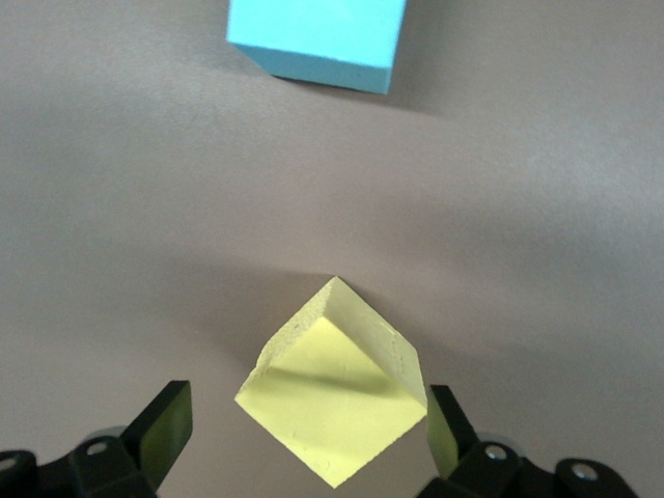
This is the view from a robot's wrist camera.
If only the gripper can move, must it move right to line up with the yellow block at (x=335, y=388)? Yes.
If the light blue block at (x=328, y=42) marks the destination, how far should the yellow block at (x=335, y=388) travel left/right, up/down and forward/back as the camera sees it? 0.3 cm to the left / 13.1 cm up / 3.3 cm back.
